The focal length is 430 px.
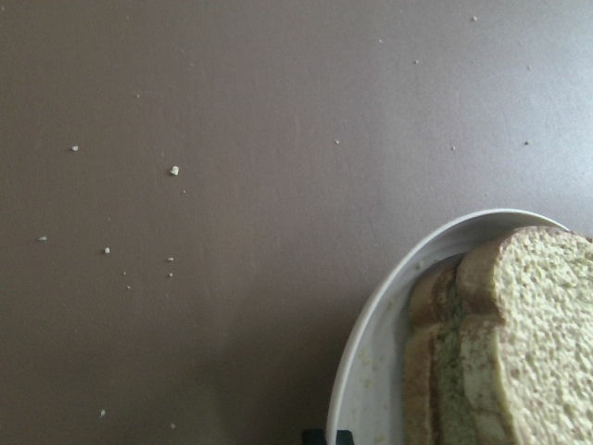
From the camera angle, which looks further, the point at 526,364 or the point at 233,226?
the point at 233,226

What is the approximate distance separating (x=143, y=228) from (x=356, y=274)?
0.10 metres

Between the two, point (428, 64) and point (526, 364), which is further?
point (428, 64)

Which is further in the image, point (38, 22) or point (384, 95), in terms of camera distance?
point (384, 95)

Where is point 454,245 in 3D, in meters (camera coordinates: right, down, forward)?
(0.071, 0.009, 0.194)

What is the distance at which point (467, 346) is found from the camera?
156mm

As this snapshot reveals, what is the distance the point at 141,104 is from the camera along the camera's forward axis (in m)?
0.19

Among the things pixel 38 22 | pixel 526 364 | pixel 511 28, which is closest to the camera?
pixel 526 364

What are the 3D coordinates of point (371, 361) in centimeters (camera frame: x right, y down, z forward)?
(3.0, 5.5, 17.5)

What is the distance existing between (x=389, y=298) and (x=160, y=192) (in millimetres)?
109

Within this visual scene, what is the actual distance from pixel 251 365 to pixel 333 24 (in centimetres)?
18.3

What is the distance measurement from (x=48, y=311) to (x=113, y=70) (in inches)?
4.14

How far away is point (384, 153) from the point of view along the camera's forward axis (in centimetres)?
23.3

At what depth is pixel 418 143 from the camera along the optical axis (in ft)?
0.80

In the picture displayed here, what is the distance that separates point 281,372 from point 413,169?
0.422ft

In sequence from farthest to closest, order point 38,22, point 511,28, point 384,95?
point 511,28 > point 384,95 > point 38,22

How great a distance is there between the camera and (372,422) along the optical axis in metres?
0.17

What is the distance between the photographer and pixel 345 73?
234mm

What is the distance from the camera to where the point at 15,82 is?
0.573 feet

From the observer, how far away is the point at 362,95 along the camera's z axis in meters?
0.23

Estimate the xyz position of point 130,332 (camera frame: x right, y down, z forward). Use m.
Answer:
(-0.067, 0.043, 0.173)

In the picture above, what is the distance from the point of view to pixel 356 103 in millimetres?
233

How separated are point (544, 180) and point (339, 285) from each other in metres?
0.16
